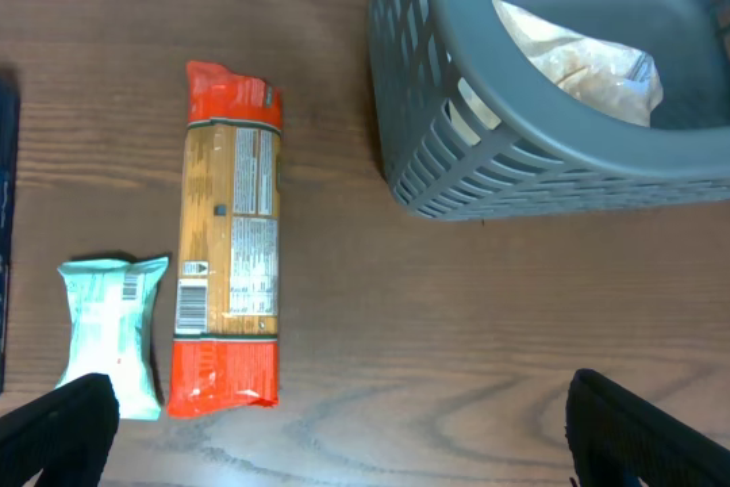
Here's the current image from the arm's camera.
Q1. Which direction word would guide someone correctly about where the orange-ended packet near (226, 338) is relative to the teal packet near (111, 286), left or right?
A1. Right.

Q2. For the longest reach from an image edge to the orange-ended packet near (226, 338), should the arm enter from the left or right edge?
A2. Right.

Q3. If the image were flipped top to bottom before planning, on which side, right or left, would the teal packet near (111, 286) appear?
A3. Left.

